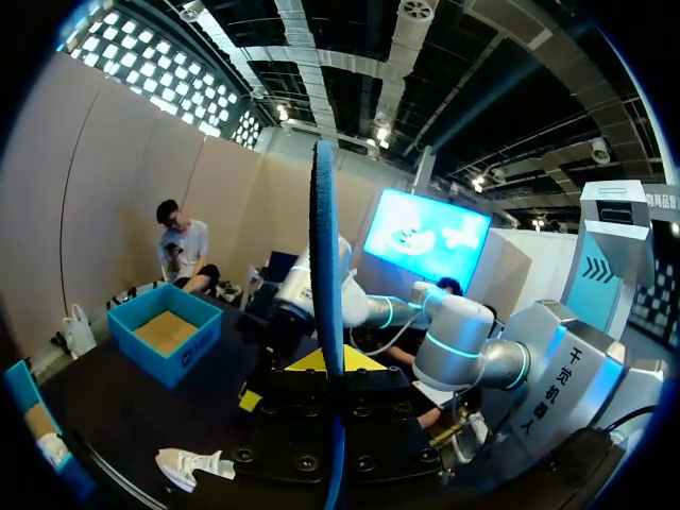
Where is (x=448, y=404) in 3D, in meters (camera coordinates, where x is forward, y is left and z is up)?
(1.015, -0.658, -0.857)

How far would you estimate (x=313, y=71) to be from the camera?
11.317 feet

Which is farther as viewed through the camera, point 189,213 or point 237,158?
point 237,158

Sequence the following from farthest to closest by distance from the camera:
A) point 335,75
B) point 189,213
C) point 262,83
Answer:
1. point 262,83
2. point 335,75
3. point 189,213

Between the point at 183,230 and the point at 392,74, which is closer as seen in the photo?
the point at 183,230

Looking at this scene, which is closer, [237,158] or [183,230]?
[183,230]

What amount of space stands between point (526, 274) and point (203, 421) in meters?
3.347

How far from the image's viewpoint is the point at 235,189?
8.092 feet

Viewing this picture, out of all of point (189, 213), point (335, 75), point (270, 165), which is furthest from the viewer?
point (335, 75)

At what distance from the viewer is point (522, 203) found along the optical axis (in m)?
5.254

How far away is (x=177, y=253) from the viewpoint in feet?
4.589

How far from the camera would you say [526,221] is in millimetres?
6135

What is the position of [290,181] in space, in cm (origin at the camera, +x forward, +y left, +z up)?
(250.4, 56.3, 93.5)

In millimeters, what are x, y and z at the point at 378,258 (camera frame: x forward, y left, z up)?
(2104, -384, 14)

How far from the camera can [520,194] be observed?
5253 millimetres

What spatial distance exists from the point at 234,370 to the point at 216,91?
258.56 inches

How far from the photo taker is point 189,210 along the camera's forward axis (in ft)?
6.823

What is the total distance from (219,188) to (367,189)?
5.607ft

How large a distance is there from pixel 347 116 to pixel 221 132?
3.775 metres

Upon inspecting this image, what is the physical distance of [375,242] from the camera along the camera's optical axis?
83.17 inches

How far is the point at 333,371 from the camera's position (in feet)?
0.271

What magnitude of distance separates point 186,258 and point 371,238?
5.632 ft

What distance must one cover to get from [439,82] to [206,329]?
17.343ft
